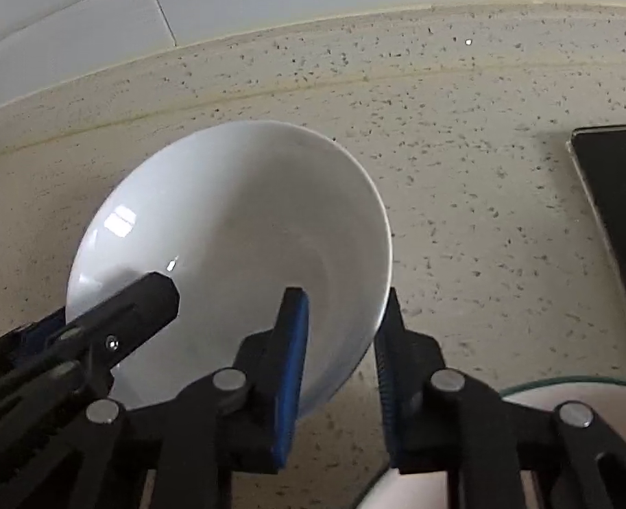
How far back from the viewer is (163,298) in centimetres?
14.0

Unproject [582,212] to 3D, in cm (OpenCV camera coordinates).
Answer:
(14.4, -1.8, 19.4)

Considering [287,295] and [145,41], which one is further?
[145,41]

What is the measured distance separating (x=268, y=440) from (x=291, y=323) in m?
0.036

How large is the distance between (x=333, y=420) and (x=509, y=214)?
135 mm

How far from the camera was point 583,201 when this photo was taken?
19.6 cm

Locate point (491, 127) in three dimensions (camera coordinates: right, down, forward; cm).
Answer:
(10.9, -7.6, 23.5)

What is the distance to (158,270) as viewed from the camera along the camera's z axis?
6.30 inches

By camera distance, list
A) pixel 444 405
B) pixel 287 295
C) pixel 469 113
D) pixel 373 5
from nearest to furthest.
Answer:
pixel 444 405 → pixel 287 295 → pixel 373 5 → pixel 469 113

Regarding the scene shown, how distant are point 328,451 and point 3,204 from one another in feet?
1.124

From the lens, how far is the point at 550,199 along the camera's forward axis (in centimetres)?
20.3

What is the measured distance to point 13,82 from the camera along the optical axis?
0.808ft

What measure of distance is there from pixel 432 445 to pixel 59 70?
1.018 feet

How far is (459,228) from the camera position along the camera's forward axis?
208 mm

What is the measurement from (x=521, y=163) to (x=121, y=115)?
273 mm

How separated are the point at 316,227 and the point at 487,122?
0.153 m

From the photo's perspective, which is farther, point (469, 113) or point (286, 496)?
point (469, 113)

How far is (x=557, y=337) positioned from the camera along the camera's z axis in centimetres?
16.9

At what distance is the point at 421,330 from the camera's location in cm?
18.8

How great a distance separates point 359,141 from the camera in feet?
0.818

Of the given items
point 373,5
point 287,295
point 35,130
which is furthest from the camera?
point 35,130

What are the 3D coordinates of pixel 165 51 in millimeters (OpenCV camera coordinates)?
(-96, -125, 235)

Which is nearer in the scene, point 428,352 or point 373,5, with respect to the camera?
point 428,352
